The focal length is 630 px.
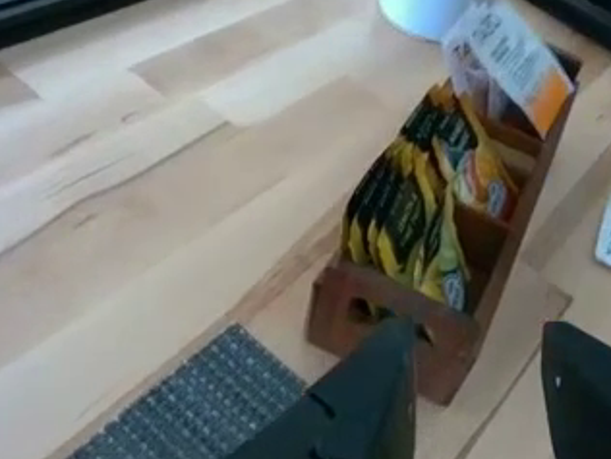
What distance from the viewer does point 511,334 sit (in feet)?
1.06

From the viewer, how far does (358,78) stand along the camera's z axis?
452 millimetres

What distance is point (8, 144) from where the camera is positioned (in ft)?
1.23

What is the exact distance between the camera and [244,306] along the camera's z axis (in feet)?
1.05

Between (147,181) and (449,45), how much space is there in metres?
0.18

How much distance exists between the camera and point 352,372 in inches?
3.26

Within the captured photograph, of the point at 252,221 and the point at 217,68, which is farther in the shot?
the point at 217,68

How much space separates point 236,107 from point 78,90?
92mm

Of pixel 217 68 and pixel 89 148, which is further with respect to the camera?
pixel 217 68

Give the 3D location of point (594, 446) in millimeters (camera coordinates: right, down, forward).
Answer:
(38, 29, 77)

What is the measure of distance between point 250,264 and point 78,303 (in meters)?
0.08

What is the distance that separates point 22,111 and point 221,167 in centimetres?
11.4

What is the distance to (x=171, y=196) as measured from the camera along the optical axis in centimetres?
36.2

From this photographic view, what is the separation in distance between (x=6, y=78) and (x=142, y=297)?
6.96 inches

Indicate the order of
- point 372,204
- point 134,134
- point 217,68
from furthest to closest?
1. point 217,68
2. point 134,134
3. point 372,204

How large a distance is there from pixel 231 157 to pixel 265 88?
7.1 cm

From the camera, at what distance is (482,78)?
1.135ft

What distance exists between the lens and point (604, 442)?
0.07 meters

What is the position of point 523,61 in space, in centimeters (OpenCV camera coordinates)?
(12.9, -10.0, 35.6)

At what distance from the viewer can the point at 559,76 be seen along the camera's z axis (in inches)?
14.54

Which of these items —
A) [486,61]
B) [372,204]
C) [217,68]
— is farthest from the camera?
[217,68]

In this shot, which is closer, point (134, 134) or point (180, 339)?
point (180, 339)

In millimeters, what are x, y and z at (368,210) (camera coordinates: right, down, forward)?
(28, -8, 270)
